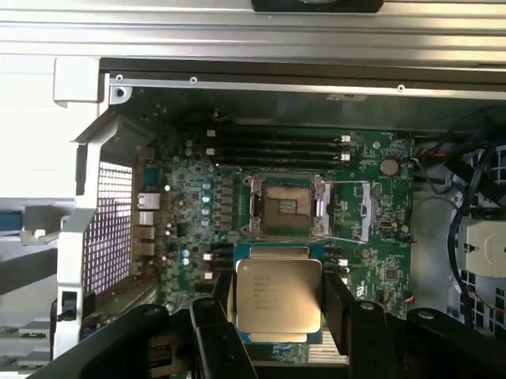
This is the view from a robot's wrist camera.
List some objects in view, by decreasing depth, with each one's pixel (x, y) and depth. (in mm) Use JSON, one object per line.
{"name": "black cable", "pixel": [428, 180], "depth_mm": 364}
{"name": "green motherboard", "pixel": [348, 192], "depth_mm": 356}
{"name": "metal CPU socket", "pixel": [281, 204], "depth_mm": 355}
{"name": "black RAM module", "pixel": [262, 162], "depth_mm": 355}
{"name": "black cable", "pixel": [432, 156], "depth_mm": 354}
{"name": "black cable", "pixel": [477, 119], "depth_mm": 275}
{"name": "metal CPU socket", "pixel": [282, 296], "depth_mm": 135}

